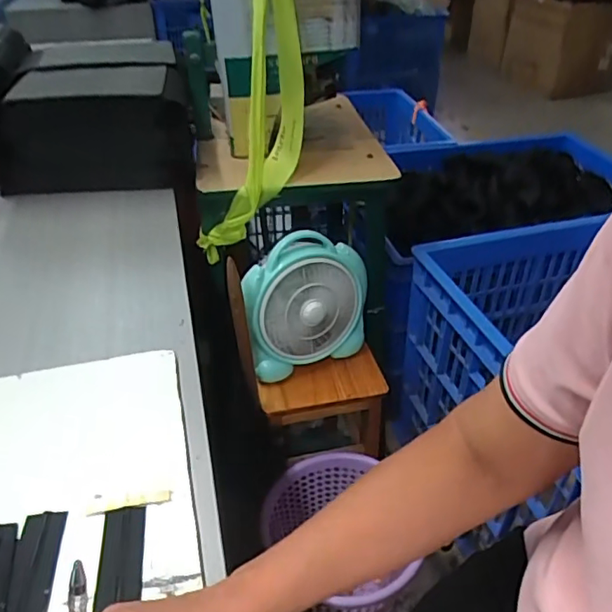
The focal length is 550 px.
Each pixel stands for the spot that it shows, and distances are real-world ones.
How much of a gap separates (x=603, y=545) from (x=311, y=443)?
115.1 centimetres

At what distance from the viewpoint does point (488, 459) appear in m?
0.397

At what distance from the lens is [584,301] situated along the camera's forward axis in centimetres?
29.9

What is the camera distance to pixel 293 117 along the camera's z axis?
88.4 centimetres

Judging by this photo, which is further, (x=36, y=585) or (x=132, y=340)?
(x=132, y=340)

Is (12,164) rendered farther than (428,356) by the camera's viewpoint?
No

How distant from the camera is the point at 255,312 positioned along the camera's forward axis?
89.8 cm

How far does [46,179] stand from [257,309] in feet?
1.274

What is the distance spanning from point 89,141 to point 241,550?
0.779 meters

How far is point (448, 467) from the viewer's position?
1.303 ft

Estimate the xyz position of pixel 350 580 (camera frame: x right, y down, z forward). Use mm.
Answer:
(29, 180, 364)

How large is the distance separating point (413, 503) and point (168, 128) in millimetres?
673

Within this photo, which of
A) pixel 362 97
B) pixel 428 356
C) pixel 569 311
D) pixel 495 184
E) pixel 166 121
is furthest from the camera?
pixel 362 97

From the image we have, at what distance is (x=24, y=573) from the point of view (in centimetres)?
38.9

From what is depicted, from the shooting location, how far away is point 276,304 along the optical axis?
0.927 m

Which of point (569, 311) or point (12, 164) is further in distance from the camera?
point (12, 164)

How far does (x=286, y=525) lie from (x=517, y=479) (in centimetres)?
65.5

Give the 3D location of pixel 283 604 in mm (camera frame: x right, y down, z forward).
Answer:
(-13, 182, 339)

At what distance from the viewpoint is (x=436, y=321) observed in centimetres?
100.8

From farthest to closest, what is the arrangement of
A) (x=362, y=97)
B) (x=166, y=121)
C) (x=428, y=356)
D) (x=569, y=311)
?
(x=362, y=97) → (x=428, y=356) → (x=166, y=121) → (x=569, y=311)

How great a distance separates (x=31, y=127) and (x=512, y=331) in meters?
0.998

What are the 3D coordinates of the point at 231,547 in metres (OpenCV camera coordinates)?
(-0.143, 0.464, 1.064)

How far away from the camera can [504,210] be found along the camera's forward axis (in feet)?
5.217
